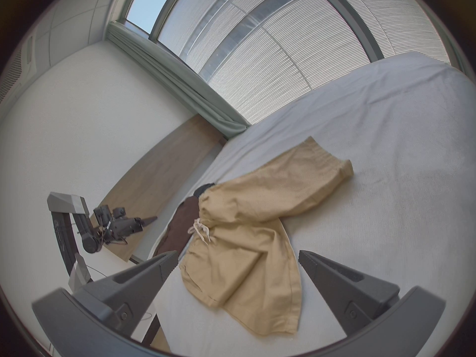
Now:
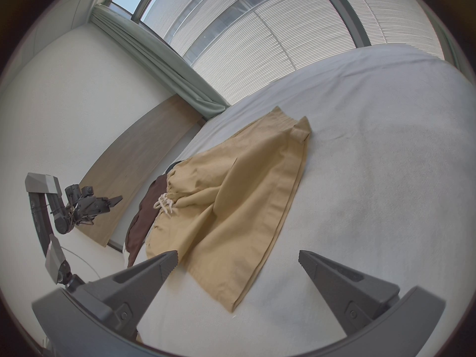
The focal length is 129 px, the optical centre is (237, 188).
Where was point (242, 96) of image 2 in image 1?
[263, 116]
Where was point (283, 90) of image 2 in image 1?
[309, 114]
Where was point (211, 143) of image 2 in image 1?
[241, 167]
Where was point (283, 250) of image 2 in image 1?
hidden
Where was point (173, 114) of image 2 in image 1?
[195, 134]
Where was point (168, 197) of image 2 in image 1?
[203, 223]
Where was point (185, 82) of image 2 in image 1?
[207, 102]
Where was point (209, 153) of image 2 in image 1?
[244, 181]
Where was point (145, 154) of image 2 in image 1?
[170, 172]
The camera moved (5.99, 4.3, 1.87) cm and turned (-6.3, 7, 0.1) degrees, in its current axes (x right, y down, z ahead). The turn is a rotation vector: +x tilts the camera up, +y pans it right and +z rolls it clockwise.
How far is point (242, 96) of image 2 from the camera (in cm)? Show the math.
Match in image 1: (263, 116)
Lens distortion: too large to triangulate
Depth ≈ 107.3 cm
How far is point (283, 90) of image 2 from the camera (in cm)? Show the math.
Match in image 1: (309, 114)
Lens distortion: too large to triangulate
Depth ≈ 45.1 cm
